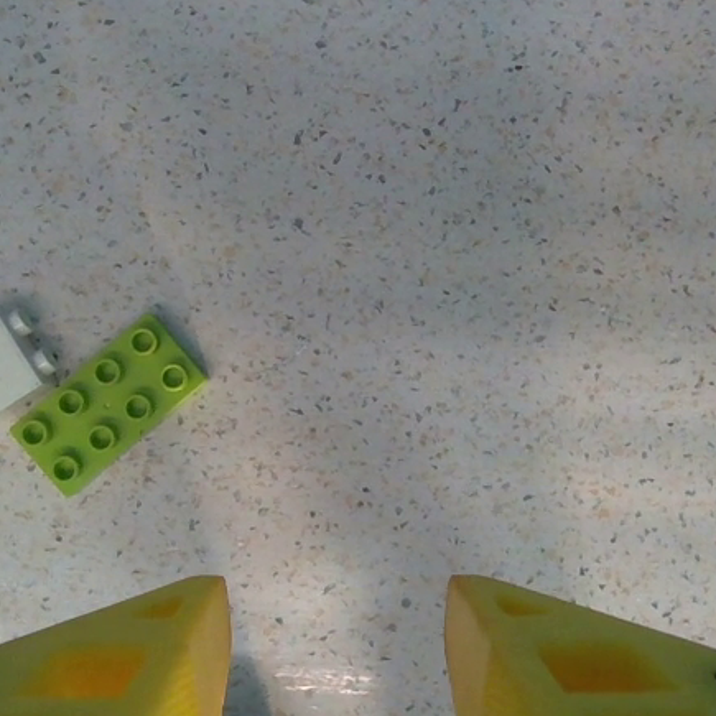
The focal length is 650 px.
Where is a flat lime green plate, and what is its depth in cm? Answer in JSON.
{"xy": [109, 404], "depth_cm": 22.2}
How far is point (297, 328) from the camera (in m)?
0.235
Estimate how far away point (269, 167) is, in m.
0.236
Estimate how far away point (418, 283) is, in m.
0.238
